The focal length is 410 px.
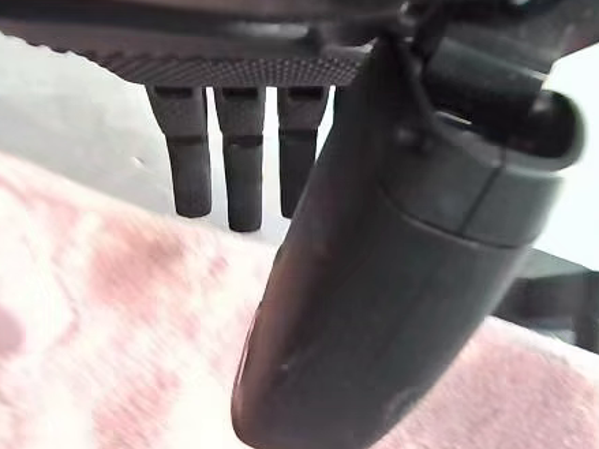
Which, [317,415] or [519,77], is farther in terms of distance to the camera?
[317,415]

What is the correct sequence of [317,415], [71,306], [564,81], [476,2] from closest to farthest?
[476,2] → [317,415] → [71,306] → [564,81]

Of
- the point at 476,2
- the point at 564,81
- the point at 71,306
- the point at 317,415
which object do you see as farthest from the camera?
the point at 564,81

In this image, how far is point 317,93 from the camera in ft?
0.405

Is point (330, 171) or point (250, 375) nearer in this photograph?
point (330, 171)

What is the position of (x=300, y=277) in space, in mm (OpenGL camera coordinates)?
(0, -8, -66)

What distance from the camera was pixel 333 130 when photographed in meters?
0.064

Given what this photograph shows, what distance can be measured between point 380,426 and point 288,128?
9.4 cm

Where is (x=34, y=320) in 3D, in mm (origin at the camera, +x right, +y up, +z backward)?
(-91, -33, -141)

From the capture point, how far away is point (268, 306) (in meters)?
0.077

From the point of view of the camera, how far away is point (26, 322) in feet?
0.458

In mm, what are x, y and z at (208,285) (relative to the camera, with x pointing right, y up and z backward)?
(-36, -24, -161)

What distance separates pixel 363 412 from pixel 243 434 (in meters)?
0.032

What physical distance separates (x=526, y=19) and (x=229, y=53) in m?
0.038

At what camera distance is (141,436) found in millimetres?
135

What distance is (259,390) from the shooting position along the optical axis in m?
0.080

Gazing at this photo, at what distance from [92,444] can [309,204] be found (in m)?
0.113

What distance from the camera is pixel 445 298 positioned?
5.8 centimetres

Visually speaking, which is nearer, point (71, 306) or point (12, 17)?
point (12, 17)

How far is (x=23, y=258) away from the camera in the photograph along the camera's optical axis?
5.89 inches

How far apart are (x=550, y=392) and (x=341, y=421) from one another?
4.67 inches

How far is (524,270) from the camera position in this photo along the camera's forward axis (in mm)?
195
